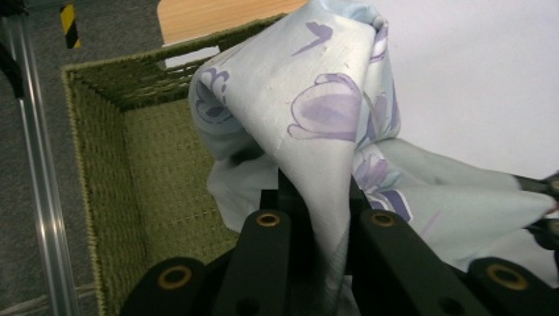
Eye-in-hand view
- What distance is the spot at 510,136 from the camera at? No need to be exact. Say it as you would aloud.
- four hundred twenty-seven millimetres
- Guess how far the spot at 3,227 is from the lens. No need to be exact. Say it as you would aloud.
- one thousand forty-six millimetres
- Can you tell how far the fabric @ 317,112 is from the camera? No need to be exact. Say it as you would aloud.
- eighty-five millimetres
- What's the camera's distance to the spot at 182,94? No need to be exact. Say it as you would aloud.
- four hundred twenty-three millimetres
